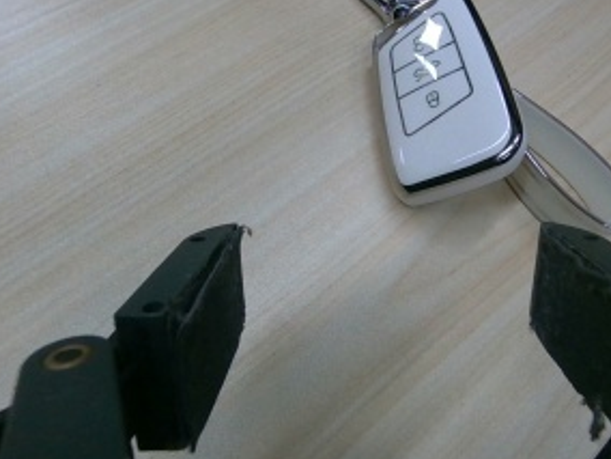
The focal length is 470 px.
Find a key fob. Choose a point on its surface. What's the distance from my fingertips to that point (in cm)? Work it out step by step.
Where the fingertips would meet: pixel (392, 251), depth ≈ 11.4 cm
Key fob: pixel (452, 119), depth ≈ 13.4 cm
Ahead = object depth - fingertip depth = 13.4 - 11.4 = 2.0 cm
Right of the fingertips ≈ 1.9 cm
Down from the fingertips ≈ -3.6 cm
Distance = √(ahead² + right² + down²) = √(2.0² + 1.9² + (-3.6)²) = 4.5 cm
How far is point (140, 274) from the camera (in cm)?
13.1
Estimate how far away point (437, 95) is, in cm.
13.9
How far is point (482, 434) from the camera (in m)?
0.122
